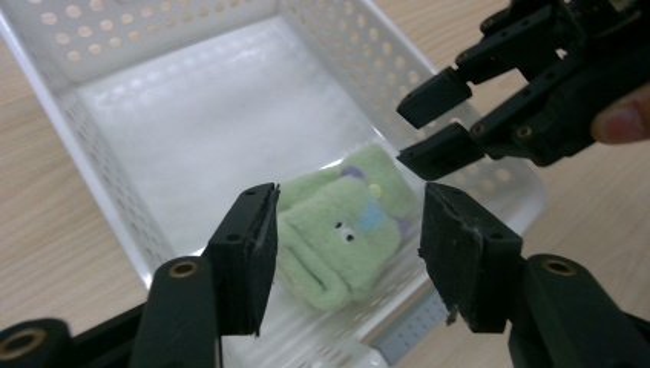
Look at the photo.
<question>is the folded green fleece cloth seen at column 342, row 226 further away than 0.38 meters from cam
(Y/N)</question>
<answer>N.</answer>
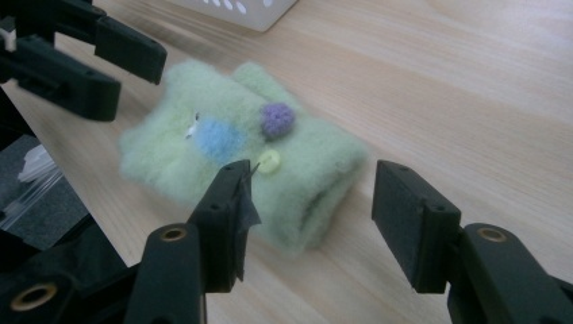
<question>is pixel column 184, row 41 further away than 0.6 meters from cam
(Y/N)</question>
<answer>N.</answer>
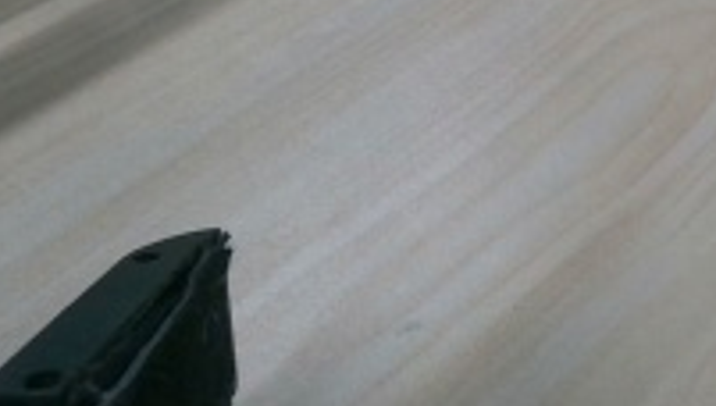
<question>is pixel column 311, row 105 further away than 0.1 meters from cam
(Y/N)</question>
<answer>Y.</answer>
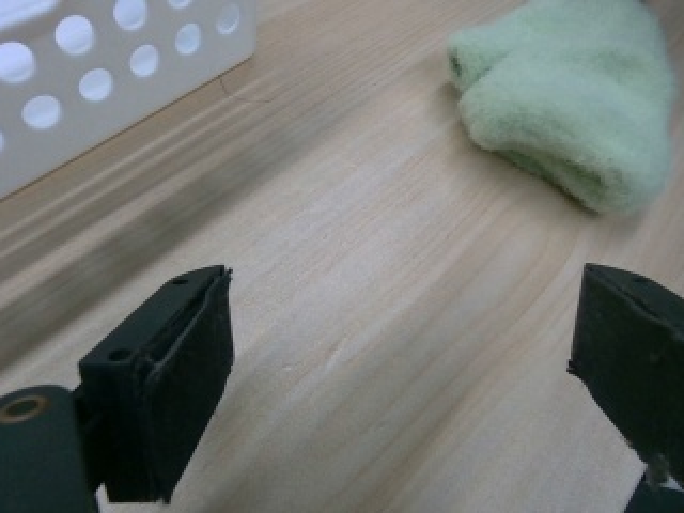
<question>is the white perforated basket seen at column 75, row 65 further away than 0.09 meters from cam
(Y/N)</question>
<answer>Y.</answer>
